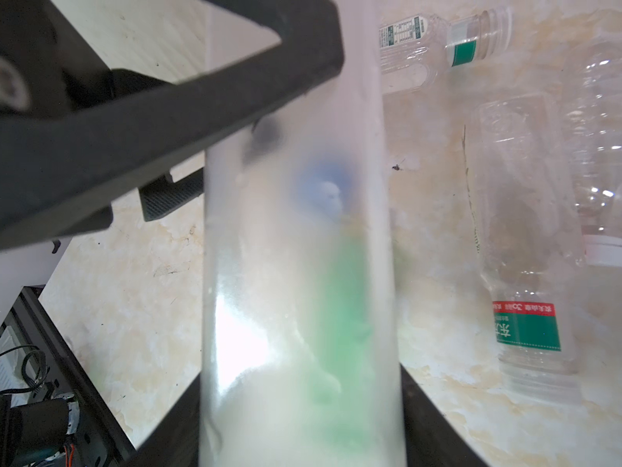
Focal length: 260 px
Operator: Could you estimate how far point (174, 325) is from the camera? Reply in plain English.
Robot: From the viewpoint of this photo, point (174, 325) is 349 mm away.
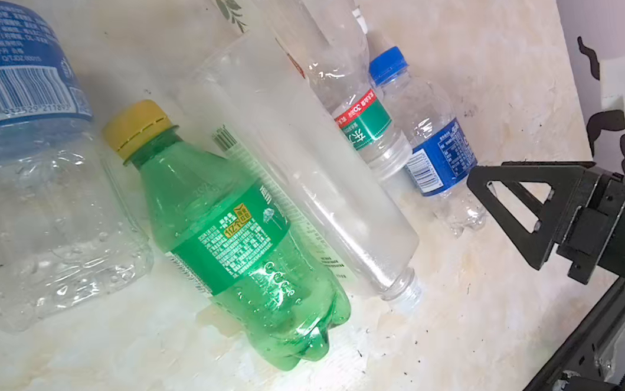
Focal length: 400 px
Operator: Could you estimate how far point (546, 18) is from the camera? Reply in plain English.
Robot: From the viewpoint of this photo, point (546, 18) is 507 mm away.
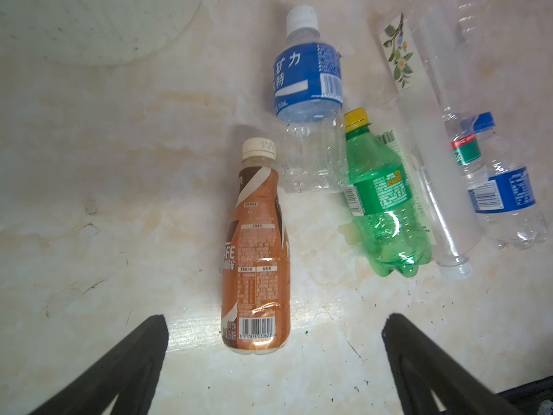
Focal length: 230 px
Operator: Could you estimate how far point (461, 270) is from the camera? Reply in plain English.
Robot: From the viewpoint of this photo, point (461, 270) is 265 mm away.
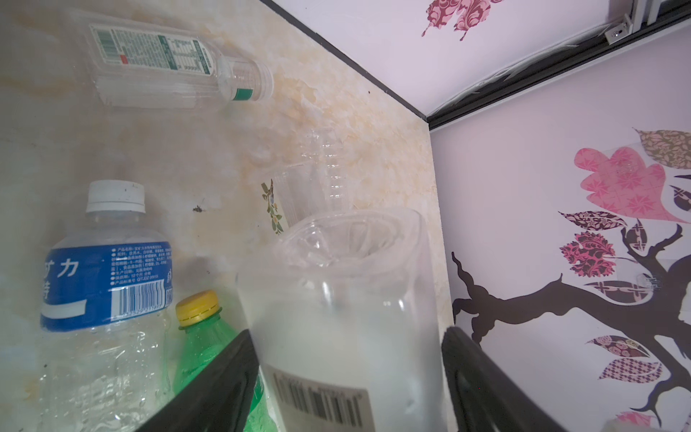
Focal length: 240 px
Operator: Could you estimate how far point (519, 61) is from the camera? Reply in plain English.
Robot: From the viewpoint of this photo, point (519, 61) is 583 mm away.
